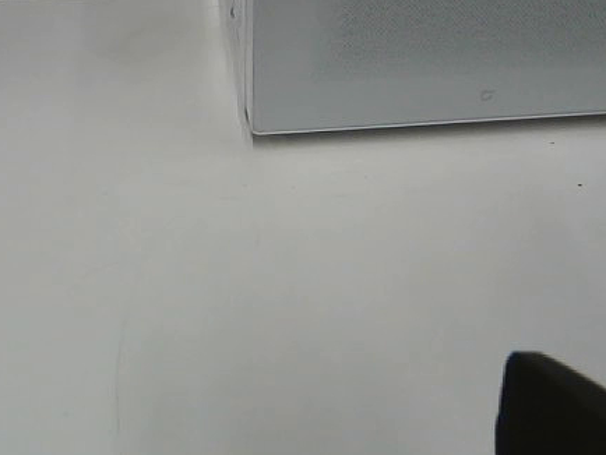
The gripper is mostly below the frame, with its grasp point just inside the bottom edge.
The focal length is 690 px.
How much up-down offset separates the microwave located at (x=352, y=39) from the TCP's approach line in the tool frame?
[a] 4.2 centimetres up
[b] 4.2 centimetres down
a
In the left-right direction, how far is the microwave from the fingers?
[a] 9.0 centimetres right
[b] 9.0 centimetres left
a
Range to the microwave?
[a] 159.2 centimetres
[b] 86.2 centimetres
[c] 46.7 centimetres
[d] 294.0 centimetres
c
